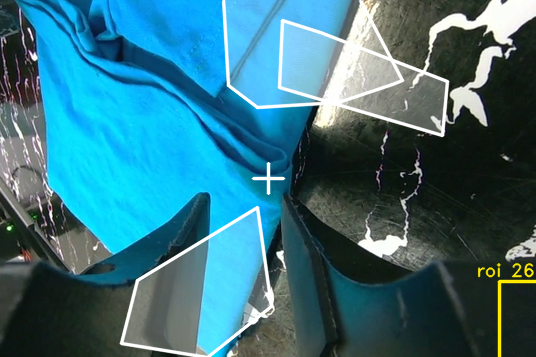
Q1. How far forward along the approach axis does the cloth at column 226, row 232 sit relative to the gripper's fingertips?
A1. 0.3 in.

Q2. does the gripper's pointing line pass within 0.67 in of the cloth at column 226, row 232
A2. No.

